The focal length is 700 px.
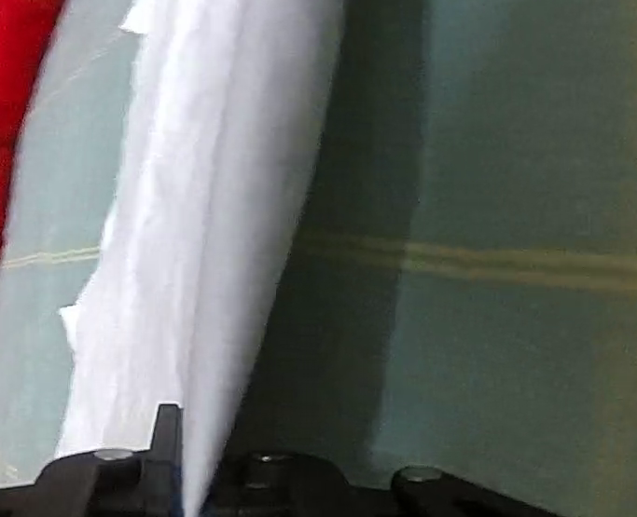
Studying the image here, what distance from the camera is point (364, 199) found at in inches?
6.72

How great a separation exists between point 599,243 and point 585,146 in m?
0.019

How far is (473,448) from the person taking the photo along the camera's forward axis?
128 mm

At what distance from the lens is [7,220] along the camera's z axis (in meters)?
0.581

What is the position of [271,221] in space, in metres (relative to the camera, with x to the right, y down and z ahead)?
(-0.008, -0.006, 0.120)

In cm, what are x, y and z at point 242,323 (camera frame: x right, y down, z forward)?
(-1.3, 1.1, 11.7)

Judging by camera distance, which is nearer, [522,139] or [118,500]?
[118,500]

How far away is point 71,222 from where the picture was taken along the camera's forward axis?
40.9 cm

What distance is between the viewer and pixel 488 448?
0.125 m

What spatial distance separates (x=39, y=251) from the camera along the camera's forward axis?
1.510ft

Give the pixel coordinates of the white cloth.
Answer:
(240, 115)

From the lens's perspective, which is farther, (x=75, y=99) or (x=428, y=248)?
(x=75, y=99)

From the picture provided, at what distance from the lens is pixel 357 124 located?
178 millimetres

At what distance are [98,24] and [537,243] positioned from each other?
1.490 ft

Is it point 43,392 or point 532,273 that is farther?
point 43,392

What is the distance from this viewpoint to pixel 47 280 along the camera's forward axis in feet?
1.396

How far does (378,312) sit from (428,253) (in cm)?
1.8
